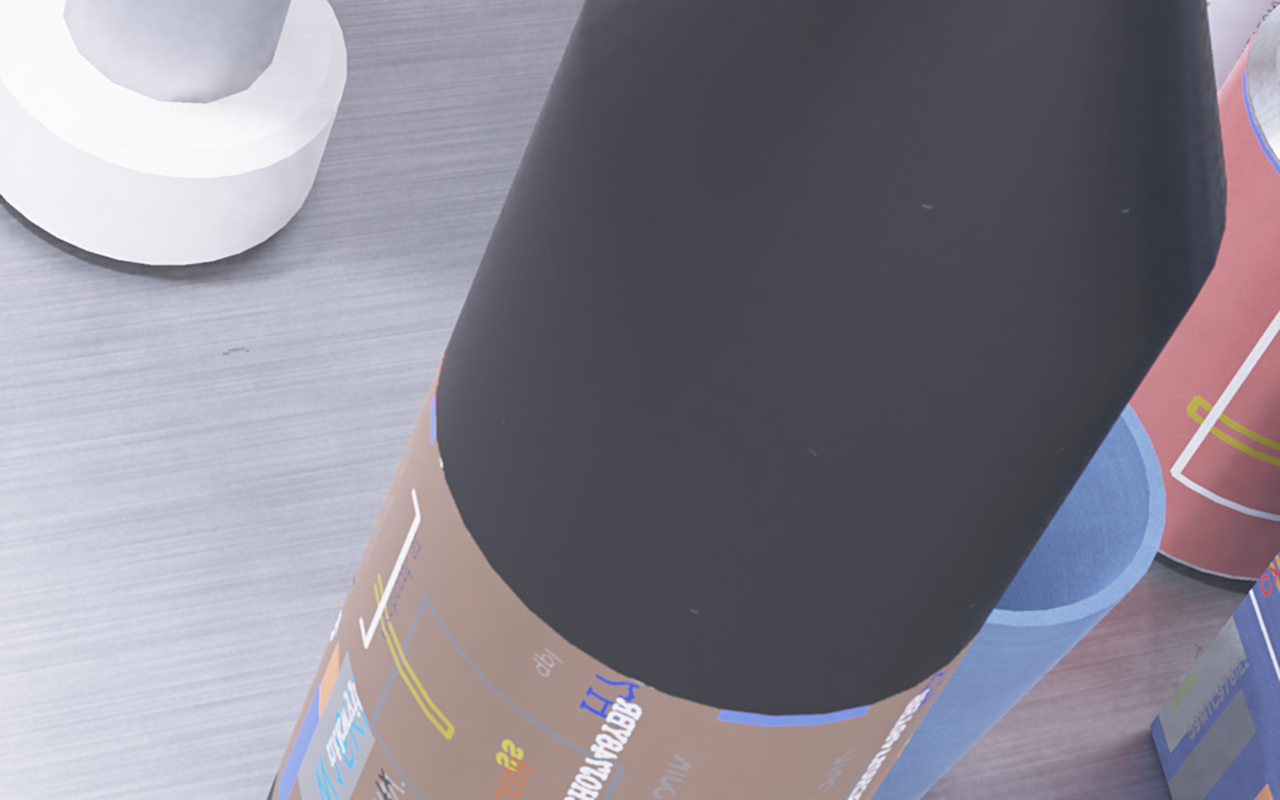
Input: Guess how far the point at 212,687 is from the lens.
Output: 651 mm.
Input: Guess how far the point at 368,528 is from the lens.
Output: 683 mm.
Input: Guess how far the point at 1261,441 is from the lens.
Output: 700 mm.
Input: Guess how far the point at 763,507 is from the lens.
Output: 453 mm.
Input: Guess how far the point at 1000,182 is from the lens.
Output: 420 mm.
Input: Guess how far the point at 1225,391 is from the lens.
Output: 696 mm.
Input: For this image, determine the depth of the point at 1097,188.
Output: 425 mm.
